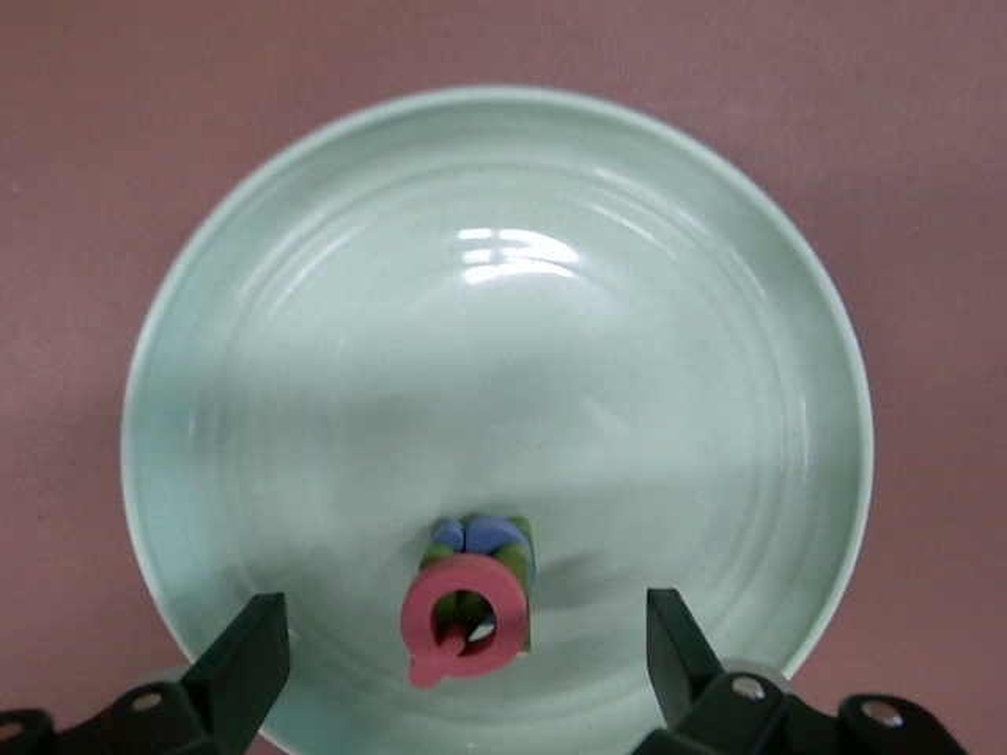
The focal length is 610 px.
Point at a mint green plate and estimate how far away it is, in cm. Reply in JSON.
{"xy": [504, 362], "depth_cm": 17.6}
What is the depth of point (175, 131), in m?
0.169
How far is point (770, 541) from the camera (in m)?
0.177
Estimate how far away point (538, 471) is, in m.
0.181
